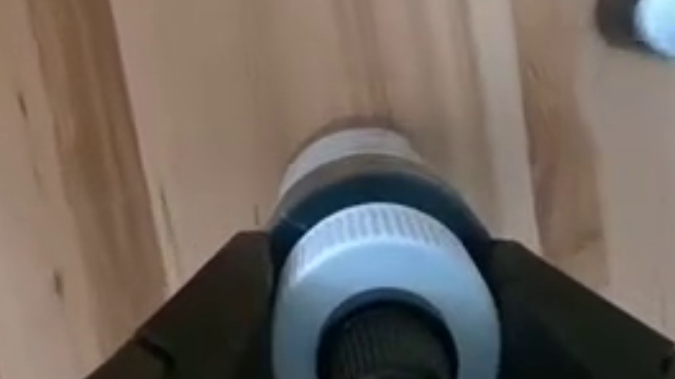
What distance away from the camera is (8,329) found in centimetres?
20.4

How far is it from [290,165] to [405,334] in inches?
4.21

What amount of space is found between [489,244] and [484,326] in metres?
0.01

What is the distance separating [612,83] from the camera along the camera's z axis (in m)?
0.20

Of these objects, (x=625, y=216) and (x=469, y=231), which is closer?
(x=469, y=231)

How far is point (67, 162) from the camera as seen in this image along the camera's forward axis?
196 mm

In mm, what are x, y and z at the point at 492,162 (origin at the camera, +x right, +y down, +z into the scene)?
(37, -7, 200)

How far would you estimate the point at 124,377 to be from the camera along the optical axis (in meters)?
0.07

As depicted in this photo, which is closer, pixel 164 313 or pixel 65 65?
pixel 164 313

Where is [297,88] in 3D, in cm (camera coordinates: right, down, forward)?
(-0.9, -2.4, 19.5)

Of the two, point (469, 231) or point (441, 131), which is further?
point (441, 131)

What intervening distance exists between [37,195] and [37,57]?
0.03 m

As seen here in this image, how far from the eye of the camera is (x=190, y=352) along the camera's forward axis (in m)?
0.07

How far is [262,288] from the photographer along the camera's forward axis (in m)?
0.09

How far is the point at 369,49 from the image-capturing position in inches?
7.61

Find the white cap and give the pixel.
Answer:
[300,316]

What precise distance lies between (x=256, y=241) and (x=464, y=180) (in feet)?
0.35

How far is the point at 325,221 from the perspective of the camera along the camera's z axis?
0.10m
